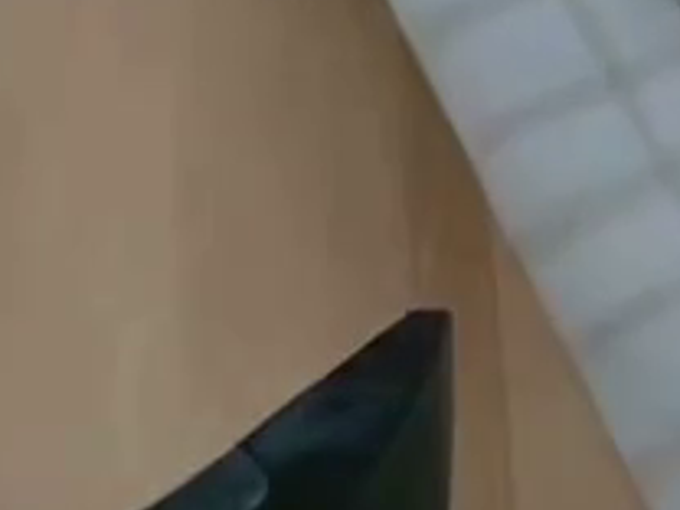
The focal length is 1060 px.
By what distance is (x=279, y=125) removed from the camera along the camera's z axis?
213 mm

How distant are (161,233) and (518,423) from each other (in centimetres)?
7.7

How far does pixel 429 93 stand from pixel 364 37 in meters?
0.019

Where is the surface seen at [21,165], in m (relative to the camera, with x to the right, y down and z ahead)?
(-0.061, -0.018, 0.222)

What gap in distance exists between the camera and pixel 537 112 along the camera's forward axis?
18.7cm

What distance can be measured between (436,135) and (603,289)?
0.145ft

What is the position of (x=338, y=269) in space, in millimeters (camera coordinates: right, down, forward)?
(0, 3, 203)

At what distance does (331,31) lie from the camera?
21.6cm

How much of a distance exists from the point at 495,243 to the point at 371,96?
0.039 metres

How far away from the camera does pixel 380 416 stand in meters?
0.078

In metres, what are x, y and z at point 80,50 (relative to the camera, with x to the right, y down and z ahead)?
(-0.052, -0.042, 0.226)

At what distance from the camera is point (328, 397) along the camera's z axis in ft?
0.273

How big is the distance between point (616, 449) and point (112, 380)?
9.2 centimetres

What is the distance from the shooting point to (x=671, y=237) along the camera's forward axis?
18.8 centimetres

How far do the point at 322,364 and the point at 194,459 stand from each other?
0.090 ft

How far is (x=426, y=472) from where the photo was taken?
86mm

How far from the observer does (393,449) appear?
0.242 feet

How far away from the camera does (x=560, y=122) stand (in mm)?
187
